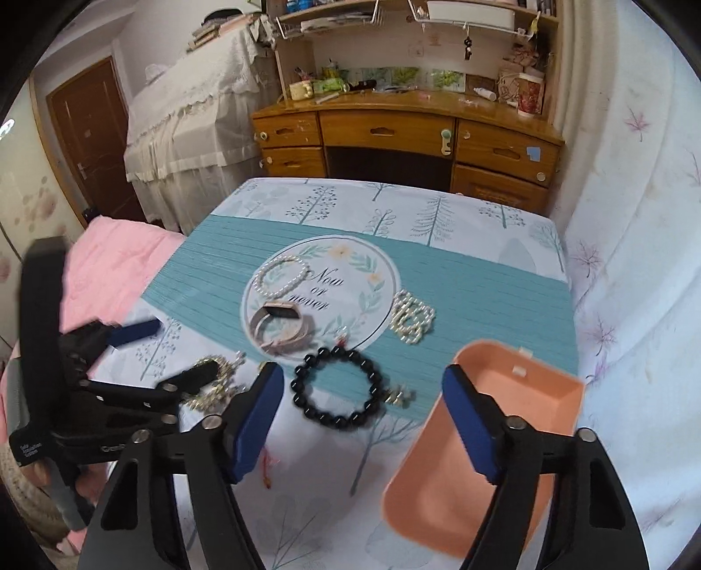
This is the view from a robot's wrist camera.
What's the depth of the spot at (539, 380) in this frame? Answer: approximately 20.7 centimeters
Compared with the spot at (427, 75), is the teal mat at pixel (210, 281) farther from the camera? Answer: no
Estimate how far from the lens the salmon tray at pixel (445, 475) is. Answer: approximately 18.9 centimeters
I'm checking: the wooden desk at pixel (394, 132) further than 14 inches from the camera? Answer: yes
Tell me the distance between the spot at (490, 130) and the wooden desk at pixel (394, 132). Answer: approximately 31.8 centimeters
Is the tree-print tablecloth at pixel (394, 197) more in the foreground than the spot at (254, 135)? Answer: yes
